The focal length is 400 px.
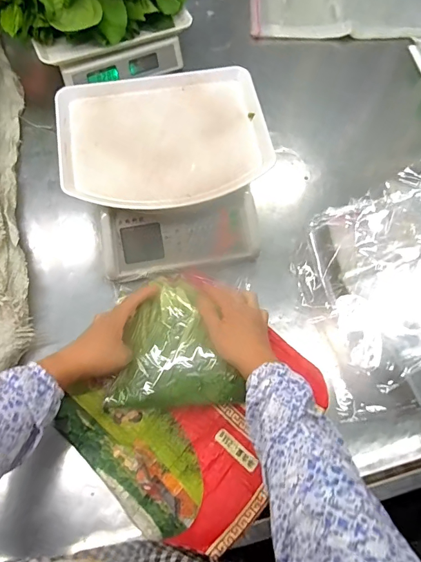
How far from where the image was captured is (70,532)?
49.7cm

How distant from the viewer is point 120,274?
0.578 meters

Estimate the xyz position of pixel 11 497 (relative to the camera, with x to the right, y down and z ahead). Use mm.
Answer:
(-256, 278, 507)

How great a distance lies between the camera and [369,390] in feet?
1.795

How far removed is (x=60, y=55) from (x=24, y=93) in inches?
4.78

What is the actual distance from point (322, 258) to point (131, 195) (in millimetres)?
298

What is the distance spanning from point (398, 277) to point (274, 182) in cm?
25.1

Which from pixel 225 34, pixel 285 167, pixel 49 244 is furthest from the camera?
pixel 225 34

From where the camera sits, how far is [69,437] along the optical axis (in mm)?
511

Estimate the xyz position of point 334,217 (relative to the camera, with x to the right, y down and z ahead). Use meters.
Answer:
(0.193, -0.100, 0.625)

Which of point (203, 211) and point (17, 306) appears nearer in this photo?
point (17, 306)

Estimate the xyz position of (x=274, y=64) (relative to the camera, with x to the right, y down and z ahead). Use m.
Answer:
(0.146, -0.491, 0.891)

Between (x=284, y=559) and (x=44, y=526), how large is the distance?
317mm

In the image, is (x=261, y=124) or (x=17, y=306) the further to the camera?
(x=261, y=124)

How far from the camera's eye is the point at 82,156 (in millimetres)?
545

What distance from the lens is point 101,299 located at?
1.948 ft

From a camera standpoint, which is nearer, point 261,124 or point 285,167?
point 261,124

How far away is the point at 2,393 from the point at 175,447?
0.755 feet

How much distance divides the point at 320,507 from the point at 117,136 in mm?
509

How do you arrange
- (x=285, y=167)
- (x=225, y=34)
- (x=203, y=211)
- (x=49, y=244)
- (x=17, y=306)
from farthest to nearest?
(x=225, y=34) > (x=285, y=167) > (x=49, y=244) > (x=203, y=211) > (x=17, y=306)

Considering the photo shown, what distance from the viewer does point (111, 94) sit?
59.9cm

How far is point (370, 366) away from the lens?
55.1cm

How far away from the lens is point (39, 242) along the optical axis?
63.7cm
